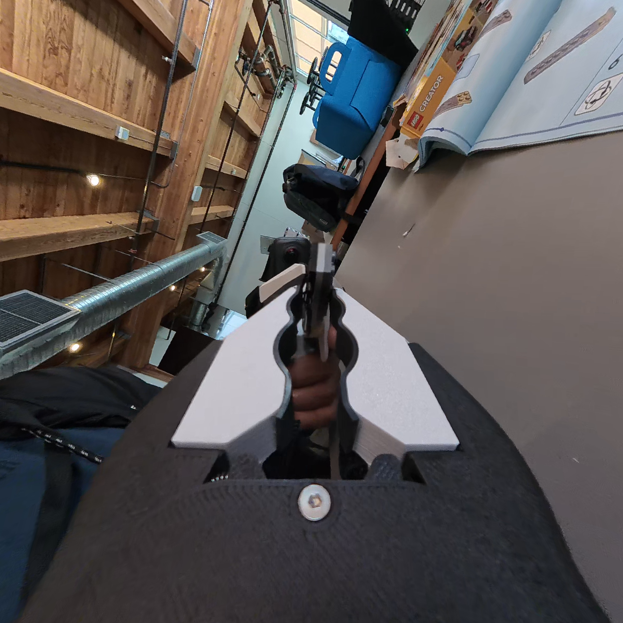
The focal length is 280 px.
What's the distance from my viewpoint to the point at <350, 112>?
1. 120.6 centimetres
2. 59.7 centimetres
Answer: 1
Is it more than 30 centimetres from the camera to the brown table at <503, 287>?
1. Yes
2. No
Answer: 2
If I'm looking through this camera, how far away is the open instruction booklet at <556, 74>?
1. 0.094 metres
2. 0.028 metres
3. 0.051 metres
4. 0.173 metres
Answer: 4
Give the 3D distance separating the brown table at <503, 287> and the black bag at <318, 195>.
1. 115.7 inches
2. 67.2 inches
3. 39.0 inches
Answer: 3
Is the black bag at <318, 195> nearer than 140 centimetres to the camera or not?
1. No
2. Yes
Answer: 2
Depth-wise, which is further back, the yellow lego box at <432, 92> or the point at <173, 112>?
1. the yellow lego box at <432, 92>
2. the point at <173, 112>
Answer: 2
